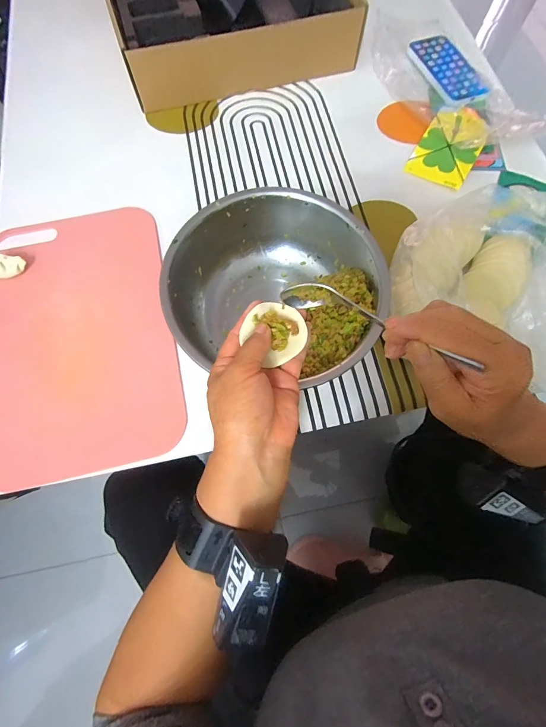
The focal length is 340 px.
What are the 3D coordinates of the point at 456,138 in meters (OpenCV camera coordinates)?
(0.270, -0.331, 0.496)

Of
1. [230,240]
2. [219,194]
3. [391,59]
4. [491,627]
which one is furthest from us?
[391,59]

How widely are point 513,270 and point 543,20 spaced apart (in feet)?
5.200

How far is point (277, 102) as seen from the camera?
0.526m

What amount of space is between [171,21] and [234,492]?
0.642 meters

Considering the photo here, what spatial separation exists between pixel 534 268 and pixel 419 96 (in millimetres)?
347

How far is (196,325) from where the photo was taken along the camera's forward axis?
0.391m

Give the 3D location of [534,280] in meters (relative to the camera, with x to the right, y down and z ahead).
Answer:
(0.312, -0.100, 0.403)

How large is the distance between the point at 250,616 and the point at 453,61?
790mm

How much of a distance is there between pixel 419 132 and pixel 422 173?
65 millimetres

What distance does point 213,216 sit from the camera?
367 millimetres

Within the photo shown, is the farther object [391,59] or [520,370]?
[391,59]

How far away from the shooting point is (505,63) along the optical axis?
1.443m

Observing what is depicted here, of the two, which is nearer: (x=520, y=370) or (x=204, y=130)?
(x=520, y=370)

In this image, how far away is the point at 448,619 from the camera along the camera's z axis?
0.213 meters

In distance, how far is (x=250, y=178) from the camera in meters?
0.488

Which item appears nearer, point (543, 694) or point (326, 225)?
point (543, 694)

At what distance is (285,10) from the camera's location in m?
0.523

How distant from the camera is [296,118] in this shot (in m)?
0.519

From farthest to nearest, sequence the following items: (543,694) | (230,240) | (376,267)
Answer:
1. (230,240)
2. (376,267)
3. (543,694)

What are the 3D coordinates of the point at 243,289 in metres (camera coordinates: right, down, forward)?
(-0.038, -0.094, 0.431)

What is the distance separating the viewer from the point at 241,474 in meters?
0.227

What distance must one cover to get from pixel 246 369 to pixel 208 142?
451 mm
